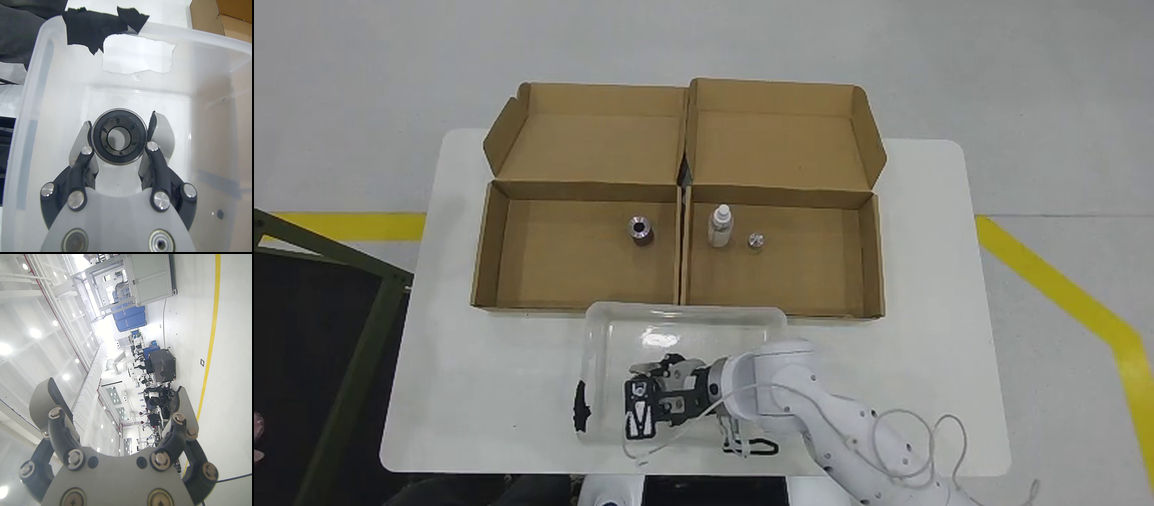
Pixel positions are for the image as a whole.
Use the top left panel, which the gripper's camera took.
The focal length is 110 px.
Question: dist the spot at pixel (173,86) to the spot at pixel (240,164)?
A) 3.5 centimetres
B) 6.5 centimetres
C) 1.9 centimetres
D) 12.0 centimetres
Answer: D

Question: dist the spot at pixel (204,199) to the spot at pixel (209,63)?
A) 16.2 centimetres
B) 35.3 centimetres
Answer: A

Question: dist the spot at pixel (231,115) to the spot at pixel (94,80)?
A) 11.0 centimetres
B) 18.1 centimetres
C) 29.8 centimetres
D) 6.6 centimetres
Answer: B

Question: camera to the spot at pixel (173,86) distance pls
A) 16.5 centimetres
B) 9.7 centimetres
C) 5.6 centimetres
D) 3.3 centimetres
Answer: A

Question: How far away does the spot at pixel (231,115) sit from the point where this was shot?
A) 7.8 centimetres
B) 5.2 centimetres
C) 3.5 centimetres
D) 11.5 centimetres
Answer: D

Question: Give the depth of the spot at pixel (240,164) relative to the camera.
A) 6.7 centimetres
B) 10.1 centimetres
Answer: B

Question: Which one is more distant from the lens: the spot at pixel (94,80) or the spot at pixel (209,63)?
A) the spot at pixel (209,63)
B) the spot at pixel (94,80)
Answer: B

